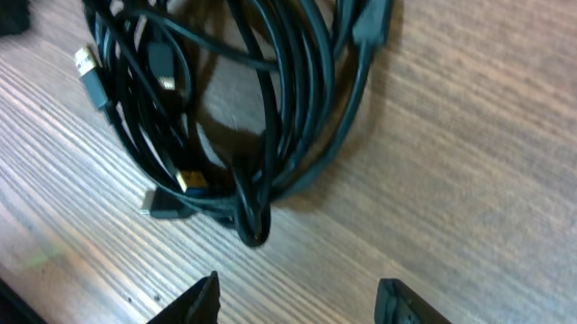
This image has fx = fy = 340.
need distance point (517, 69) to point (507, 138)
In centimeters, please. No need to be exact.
3
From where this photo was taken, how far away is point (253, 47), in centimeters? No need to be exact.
17
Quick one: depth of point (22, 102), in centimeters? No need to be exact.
27
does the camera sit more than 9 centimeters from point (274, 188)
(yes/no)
yes
